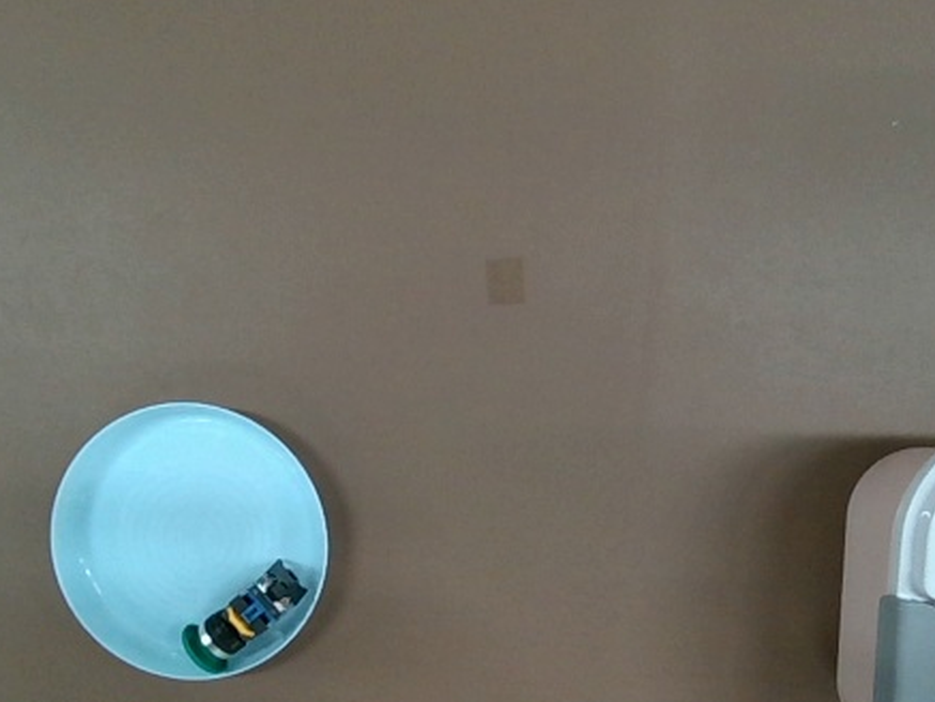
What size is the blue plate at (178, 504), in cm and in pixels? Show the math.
Real size ~ 18.4 cm
Opposite edges: (189, 403), (189, 679)
Size in pixels = 679 - 403 = 276 px
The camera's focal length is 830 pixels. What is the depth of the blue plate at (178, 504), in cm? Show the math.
Distance = focal length * real size / size in pixels = 830 * 18.4 / 276 = 55.3 cm
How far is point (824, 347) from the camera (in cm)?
53.6
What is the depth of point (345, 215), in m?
0.54
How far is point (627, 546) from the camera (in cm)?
55.4
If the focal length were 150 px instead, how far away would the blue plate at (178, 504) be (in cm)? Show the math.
Distance = focal length * real size / size in pixels = 150 * 18.4 / 276 = 10.0 cm
